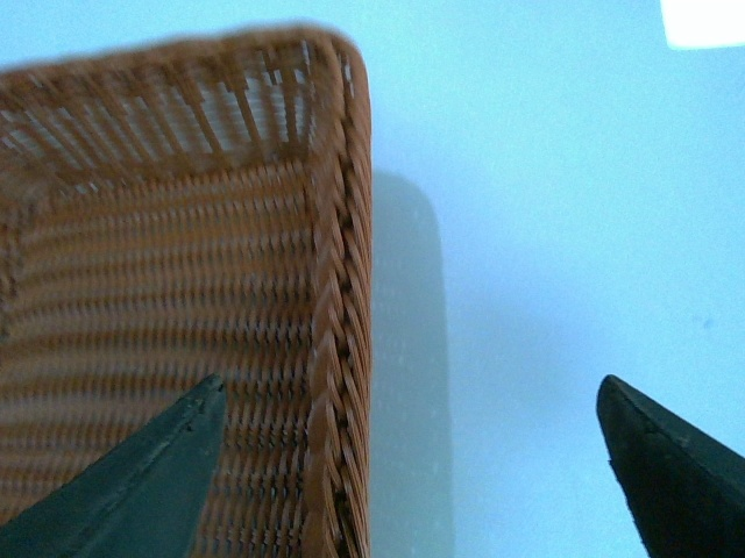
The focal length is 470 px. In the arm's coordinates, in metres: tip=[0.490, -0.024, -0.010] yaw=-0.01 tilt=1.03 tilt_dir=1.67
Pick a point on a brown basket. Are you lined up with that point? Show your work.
Brown basket: at (338, 348)
Going straight down, the gripper lands at: (431, 460)
Offset right in the image ≈ -0.027 m
Offset up in the image ≈ 0.026 m
Image right, in the arm's axes = (cos(yaw), sin(yaw)) = (cos(-0.01), sin(-0.01)) = (1.000, -0.010)
Image up, in the arm's axes = (-sin(yaw), cos(yaw)) = (0.010, 1.000)
Move = offset right · image right + offset up · image up = -0.027 · (1.000, -0.010) + 0.026 · (0.010, 1.000) = (-0.027, 0.026) m
New position = tip + move = (0.490, -0.024) + (-0.027, 0.026) = (0.463, 0.002) m
Distance to move = √((-0.027)² + 0.026²) = 0.037 m
Lined up (within 0.02 m)? 0.037 ≥ 0.02, so no
